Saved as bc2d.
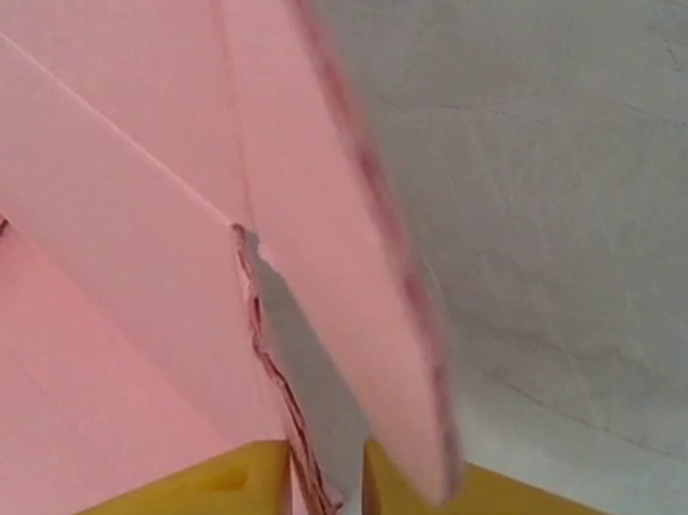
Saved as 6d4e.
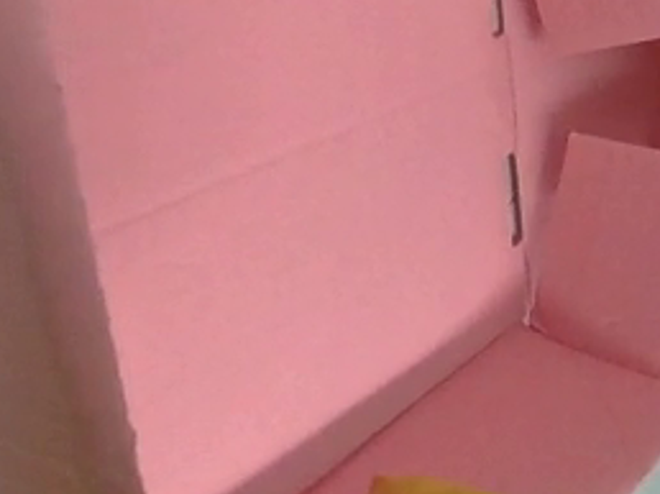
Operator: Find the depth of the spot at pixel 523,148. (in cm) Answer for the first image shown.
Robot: The z-distance from the camera to the spot at pixel 523,148 is 19.3 cm.
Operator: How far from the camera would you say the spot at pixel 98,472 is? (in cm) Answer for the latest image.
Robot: The picture puts the spot at pixel 98,472 at a depth of 8.3 cm.
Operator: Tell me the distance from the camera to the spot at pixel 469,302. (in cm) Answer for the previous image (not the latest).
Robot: The camera sees the spot at pixel 469,302 at a depth of 19.2 cm.
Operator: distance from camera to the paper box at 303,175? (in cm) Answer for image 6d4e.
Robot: The distance from the camera to the paper box at 303,175 is 16.8 cm.
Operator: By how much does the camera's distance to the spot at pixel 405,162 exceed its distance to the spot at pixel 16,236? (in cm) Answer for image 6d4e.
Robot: The depth gap between the spot at pixel 16,236 and the farther spot at pixel 405,162 is 11.6 cm.
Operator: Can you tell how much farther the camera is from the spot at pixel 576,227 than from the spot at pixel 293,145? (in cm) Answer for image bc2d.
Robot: Relative to the camera, the spot at pixel 576,227 is deeper than the spot at pixel 293,145 by 12.4 cm.
